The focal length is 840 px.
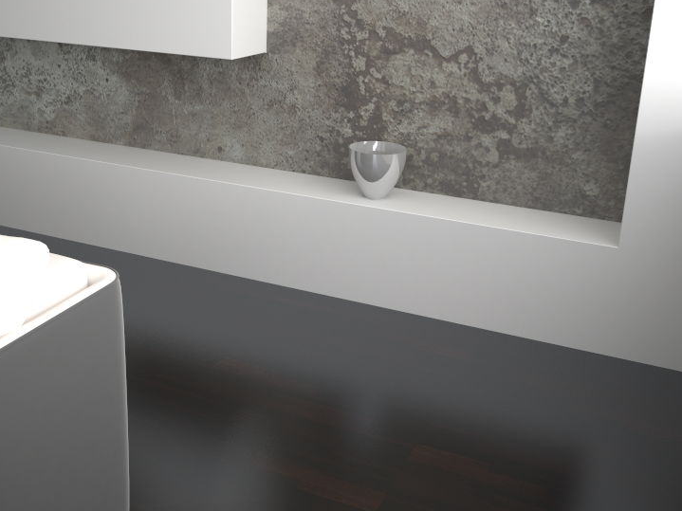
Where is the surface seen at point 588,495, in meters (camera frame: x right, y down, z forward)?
(0.62, 0.60, 2.17)

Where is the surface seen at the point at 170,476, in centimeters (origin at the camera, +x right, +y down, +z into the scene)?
(-43, 56, 215)

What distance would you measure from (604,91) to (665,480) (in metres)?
1.31

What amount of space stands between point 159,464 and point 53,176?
1840 millimetres

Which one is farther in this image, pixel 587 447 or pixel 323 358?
pixel 323 358

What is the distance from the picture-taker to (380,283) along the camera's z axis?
3.14 meters

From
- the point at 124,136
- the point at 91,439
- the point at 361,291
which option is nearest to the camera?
the point at 91,439

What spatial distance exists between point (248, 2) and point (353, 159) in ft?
2.40

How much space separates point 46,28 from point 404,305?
73.0 inches

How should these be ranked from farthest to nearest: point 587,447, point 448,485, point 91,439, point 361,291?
point 361,291 → point 587,447 → point 448,485 → point 91,439

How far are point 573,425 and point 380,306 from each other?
919 mm

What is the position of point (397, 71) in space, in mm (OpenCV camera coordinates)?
(217, -700, 3143)

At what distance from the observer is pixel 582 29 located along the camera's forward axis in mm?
2843

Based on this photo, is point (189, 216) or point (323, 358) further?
point (189, 216)

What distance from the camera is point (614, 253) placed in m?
2.77

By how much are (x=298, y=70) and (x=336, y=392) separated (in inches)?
54.1

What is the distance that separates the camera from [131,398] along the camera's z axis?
2478 millimetres

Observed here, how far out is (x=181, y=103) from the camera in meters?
3.56

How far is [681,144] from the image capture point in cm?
258

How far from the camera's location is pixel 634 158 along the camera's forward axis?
8.69ft

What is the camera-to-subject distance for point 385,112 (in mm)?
3214

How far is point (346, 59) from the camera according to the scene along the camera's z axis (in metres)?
3.21

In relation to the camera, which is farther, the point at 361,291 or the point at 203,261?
the point at 203,261
